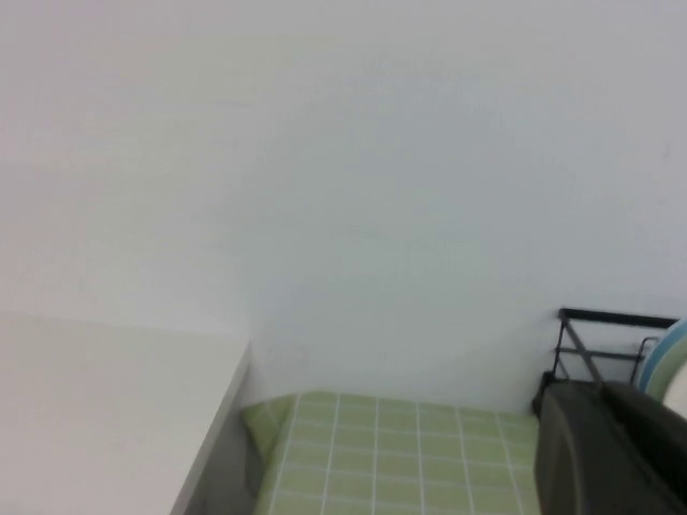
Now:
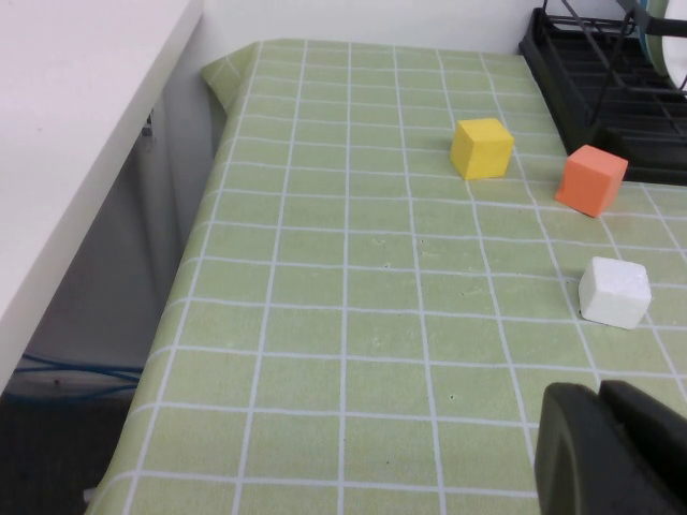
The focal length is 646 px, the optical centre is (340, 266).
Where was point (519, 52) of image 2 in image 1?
[532, 411]
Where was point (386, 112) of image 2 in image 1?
[409, 488]
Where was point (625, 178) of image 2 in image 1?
out of view
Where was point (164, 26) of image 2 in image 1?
[216, 396]
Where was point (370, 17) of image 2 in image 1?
[396, 376]
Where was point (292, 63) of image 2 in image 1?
[325, 423]
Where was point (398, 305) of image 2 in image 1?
out of view
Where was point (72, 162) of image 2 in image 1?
out of view
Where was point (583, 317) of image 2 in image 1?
out of view
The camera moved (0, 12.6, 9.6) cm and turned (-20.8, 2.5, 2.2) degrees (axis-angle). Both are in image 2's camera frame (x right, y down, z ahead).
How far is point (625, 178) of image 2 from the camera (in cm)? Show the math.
Same point in image 1: out of view, so can't triangulate
Estimated depth ≈ 56.3 cm
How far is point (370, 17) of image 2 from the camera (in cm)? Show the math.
Same point in image 1: (396, 376)
Lens distortion: small
With the camera's turn undone = (396, 376) rotated by (20.8, -2.5, -2.2) degrees = (367, 137)
Disparity in y = 137 - 17 = 120 px
Pixels from centre = 137 - 266 = -129 px
Depth = (focal length · move down - pixels from centre · move ahead) / disparity = (646 · 12.6 - (-129) · 9.6) / 120 = (8139.6 - (-1238.4)) / 120 = 9378 / 120 = 78.2 cm
